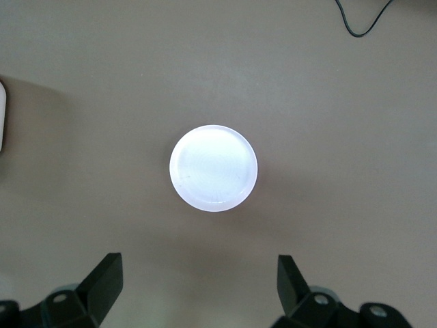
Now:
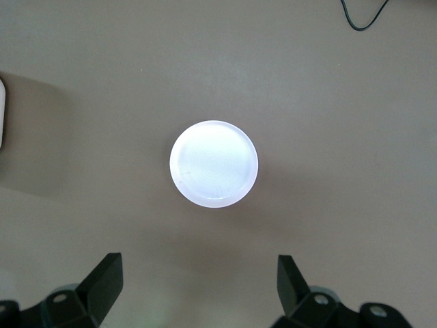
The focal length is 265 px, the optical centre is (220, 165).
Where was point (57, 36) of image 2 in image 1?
[59, 41]
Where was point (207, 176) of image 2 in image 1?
[206, 180]
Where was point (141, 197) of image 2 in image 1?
[140, 200]
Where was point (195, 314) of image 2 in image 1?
[194, 318]
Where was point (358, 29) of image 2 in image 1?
[356, 35]
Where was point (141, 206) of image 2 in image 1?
[140, 210]
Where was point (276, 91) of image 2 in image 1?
[276, 96]
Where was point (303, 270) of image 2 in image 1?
[302, 274]
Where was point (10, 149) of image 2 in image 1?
[10, 153]
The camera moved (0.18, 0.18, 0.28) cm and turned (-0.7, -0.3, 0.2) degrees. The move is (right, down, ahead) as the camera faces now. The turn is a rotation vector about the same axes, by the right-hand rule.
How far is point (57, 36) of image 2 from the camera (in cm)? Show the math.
Match in image 1: (59, 41)
Lens distortion: small
Corrected for the turn = (59, 41) rotated by (0.7, 0.3, -0.2) degrees = (60, 38)
Parallax in x = 60 - 57 = 3 px, too small to triangulate
Depth ≈ 54.9 cm
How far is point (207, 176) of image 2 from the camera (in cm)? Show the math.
Match in image 1: (206, 180)
Lens distortion: small
Corrected for the turn = (206, 180) rotated by (0.7, 0.3, -0.2) degrees = (207, 177)
Parallax in y = 177 - 176 = 1 px, too small to triangulate
Depth ≈ 56.8 cm
